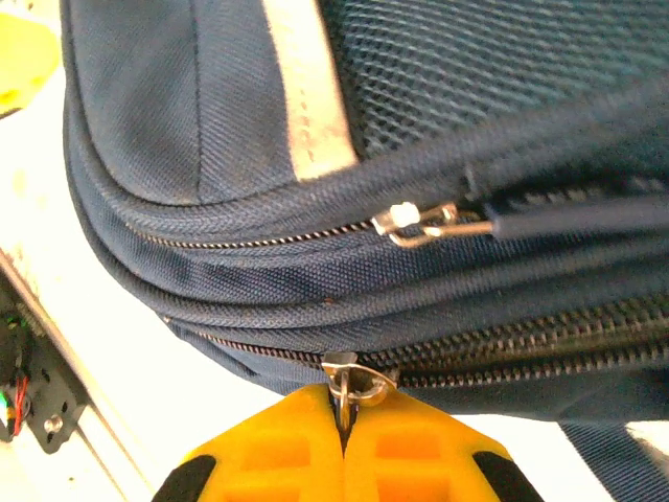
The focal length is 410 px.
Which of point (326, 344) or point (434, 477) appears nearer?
point (434, 477)

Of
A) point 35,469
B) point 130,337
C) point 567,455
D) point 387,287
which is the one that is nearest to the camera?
point 387,287

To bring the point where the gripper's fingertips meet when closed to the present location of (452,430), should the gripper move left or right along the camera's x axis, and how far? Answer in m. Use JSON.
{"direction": "right", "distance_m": 0.018}

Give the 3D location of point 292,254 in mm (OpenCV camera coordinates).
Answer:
(-9, 1, 77)

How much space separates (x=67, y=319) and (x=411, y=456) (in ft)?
1.21

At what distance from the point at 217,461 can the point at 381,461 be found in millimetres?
25

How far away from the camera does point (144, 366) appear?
29.9 centimetres

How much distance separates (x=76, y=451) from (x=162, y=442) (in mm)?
102

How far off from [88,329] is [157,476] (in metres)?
0.13

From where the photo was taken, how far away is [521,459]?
186 millimetres

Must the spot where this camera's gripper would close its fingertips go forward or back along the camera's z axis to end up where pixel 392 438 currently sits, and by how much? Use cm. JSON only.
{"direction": "back", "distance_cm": 2.4}

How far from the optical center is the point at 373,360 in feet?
0.27

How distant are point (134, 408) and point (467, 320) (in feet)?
1.01

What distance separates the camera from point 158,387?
0.962ft

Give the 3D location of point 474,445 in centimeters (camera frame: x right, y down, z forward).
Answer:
(2.2, 3.1, 6.4)

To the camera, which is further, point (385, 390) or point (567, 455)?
point (567, 455)

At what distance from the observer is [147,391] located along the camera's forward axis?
0.977 ft

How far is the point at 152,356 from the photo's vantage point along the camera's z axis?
0.971 feet

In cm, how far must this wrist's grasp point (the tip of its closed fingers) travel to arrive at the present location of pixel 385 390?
2.1

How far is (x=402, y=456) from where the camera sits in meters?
0.07

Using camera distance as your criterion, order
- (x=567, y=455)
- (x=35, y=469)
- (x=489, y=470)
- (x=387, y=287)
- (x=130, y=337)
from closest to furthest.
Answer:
1. (x=489, y=470)
2. (x=387, y=287)
3. (x=567, y=455)
4. (x=130, y=337)
5. (x=35, y=469)

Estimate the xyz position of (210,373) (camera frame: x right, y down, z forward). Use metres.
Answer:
(-0.084, 0.082, 0.270)

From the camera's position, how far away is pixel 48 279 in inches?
14.01

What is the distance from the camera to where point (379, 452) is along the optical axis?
0.212ft

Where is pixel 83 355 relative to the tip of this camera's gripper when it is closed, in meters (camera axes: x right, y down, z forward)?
(-0.212, 0.051, 0.241)

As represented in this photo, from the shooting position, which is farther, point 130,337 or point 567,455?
point 130,337
